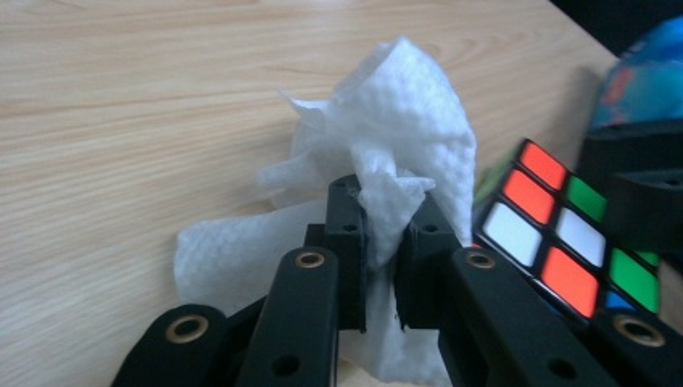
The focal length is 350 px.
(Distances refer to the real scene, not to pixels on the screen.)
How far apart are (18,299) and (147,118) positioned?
0.07 meters

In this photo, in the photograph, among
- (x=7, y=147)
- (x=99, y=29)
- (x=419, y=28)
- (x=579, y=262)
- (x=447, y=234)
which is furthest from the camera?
(x=419, y=28)

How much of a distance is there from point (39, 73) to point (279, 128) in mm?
95

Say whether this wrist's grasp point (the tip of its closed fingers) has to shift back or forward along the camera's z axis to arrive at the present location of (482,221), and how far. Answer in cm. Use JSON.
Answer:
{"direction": "back", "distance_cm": 3.1}

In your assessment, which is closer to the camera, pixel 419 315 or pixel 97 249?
pixel 419 315

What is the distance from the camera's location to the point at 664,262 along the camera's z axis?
208 mm

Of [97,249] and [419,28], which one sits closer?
[97,249]

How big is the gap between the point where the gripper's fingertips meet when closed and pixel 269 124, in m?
0.07

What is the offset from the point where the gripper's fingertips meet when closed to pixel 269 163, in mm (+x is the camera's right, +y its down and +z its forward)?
(-40, -20, 36)

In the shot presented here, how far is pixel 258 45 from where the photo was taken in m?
0.19

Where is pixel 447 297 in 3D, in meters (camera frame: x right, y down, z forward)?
(0.022, 0.021, 0.071)

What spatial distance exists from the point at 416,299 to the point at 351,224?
0.84 inches

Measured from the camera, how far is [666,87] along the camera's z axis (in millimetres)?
203

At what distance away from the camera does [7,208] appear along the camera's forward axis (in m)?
0.11

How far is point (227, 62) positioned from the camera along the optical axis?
175 millimetres

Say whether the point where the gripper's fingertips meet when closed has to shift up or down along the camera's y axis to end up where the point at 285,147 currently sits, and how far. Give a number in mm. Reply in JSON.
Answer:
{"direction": "up", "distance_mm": 28}

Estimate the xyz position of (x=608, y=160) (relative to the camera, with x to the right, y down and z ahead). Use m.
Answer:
(0.089, -0.011, 0.115)

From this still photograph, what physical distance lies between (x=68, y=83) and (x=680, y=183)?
0.674ft

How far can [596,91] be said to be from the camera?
0.32 metres

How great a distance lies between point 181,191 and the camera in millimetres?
129

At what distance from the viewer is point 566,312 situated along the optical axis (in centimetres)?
8.1

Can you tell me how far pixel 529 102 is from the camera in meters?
0.26

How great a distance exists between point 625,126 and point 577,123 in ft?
0.60

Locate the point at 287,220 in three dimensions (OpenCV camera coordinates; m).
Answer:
(-0.016, 0.008, 0.101)

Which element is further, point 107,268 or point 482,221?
point 107,268

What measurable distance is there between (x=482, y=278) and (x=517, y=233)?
38mm

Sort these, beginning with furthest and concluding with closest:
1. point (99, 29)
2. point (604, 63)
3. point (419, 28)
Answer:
point (604, 63) → point (419, 28) → point (99, 29)
